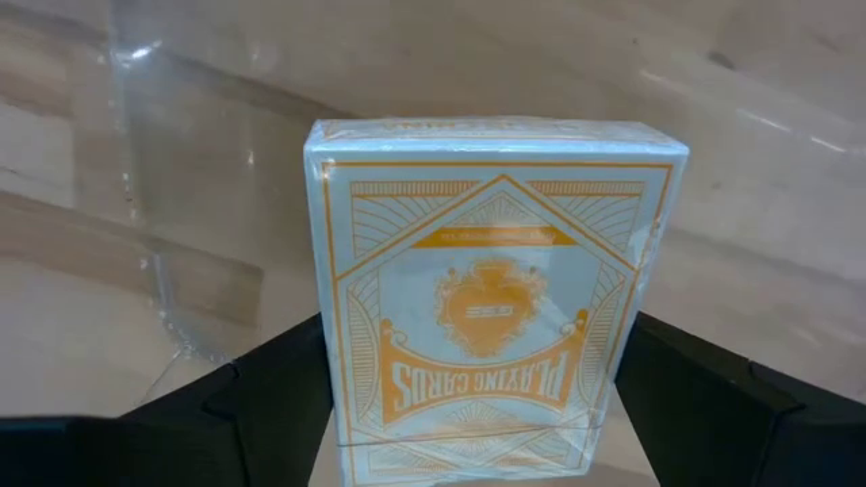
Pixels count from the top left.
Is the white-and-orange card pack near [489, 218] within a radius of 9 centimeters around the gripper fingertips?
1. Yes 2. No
1. Yes
